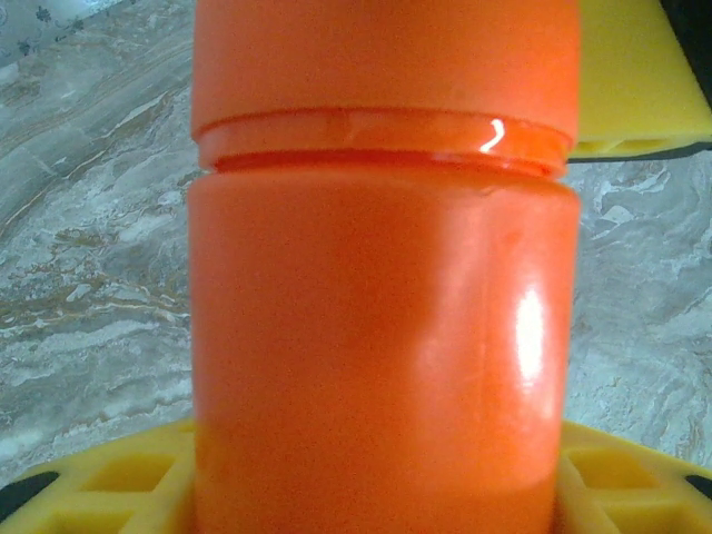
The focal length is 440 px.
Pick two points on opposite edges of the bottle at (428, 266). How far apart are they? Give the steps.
Real span ≈ 5.1 cm
Endpoints: (191, 266), (573, 266)
Apparent span = 573 - 191 = 382 px
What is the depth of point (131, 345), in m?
0.28
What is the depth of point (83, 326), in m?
0.28
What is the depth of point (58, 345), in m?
0.28
